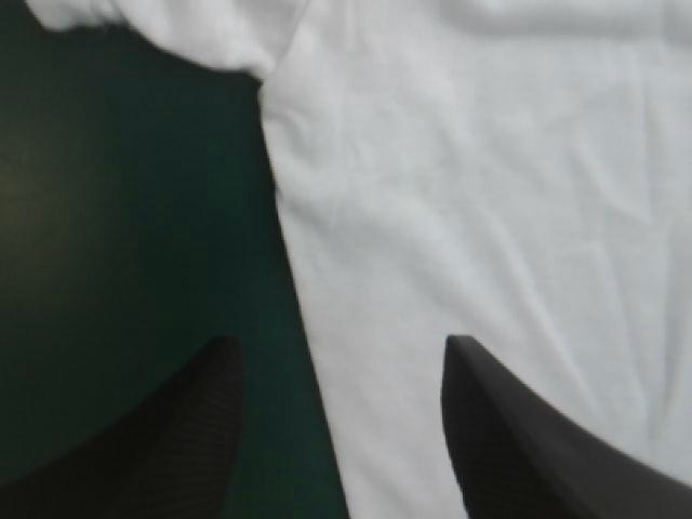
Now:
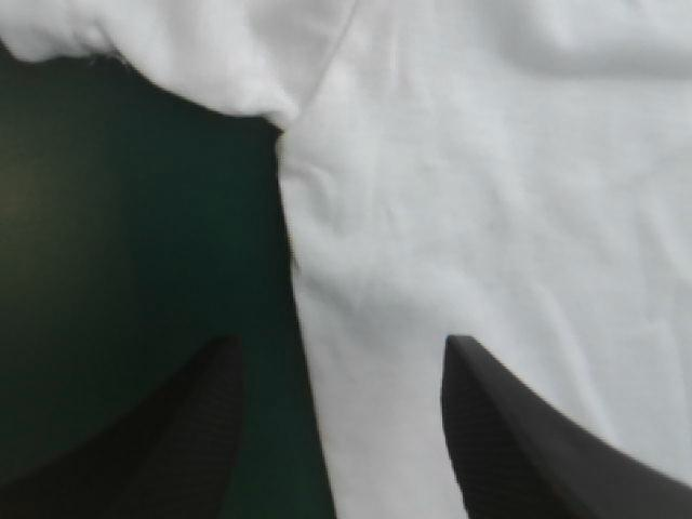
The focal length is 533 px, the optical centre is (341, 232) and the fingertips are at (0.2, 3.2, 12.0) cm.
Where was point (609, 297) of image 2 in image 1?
[548, 221]
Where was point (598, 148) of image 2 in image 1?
[529, 95]
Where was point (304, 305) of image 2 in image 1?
[287, 226]
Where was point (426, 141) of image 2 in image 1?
[383, 90]
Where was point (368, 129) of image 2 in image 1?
[333, 80]
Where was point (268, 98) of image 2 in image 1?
[249, 55]
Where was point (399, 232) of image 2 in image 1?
[365, 166]
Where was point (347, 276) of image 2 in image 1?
[323, 201]
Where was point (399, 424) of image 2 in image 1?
[374, 328]
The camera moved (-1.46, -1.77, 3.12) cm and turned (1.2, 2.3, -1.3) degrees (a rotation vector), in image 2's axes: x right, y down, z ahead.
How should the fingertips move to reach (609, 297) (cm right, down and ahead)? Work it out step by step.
Same point in image 1: (548, 221)
Lens distortion: small
Without the rotation = (548, 221) rotated by (-1.2, -2.3, 1.3) degrees = (524, 237)
Disparity in x = 524 - 609 = -85 px
Pixels from centre = 524 - 341 = 183 px
Depth = (focal length * move right - pixels from centre * move ahead) / disparity = (533 * (-1.46) - 183 * 3.12) / (-85) = (-778.18 - 570.96) / (-85) = -1349.14 / (-85) = 15.9 cm
Right of the camera = (x - centre x) * depth / focal length = (609 - 341) * 15.9 / 533 = 8.0 cm
Down from the camera = (y - centre y) * depth / focal length = (297 - 232) * 15.9 / 533 = 1.9 cm
Offset = (right, down, depth) - fingertips = (8.0, 1.9, 15.9) - (0.2, 3.2, 12.0) = (7.8, -1.3, 3.9) cm
If I closed now, would that point be between the fingertips? no
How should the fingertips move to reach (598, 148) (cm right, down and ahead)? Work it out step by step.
Same point in image 1: (529, 95)
Lens distortion: small
Without the rotation = (529, 95) rotated by (-1.2, -2.3, 1.3) degrees = (507, 113)
Disparity in x = 507 - 598 = -91 px
Pixels from centre = 507 - 341 = 166 px
Depth = (focal length * move right - pixels from centre * move ahead) / disparity = (533 * (-1.46) - 166 * 3.12) / (-91) = (-778.18 - 517.92) / (-91) = -1296.1 / (-91) = 14.2 cm
Right of the camera = (x - centre x) * depth / focal length = (598 - 341) * 14.2 / 533 = 6.8 cm
Down from the camera = (y - centre y) * depth / focal length = (148 - 232) * 14.2 / 533 = -2.2 cm
Offset = (right, down, depth) - fingertips = (6.8, -2.2, 14.2) - (0.2, 3.2, 12.0) = (6.6, -5.4, 2.2) cm
If I closed now, would that point be between the fingertips? no
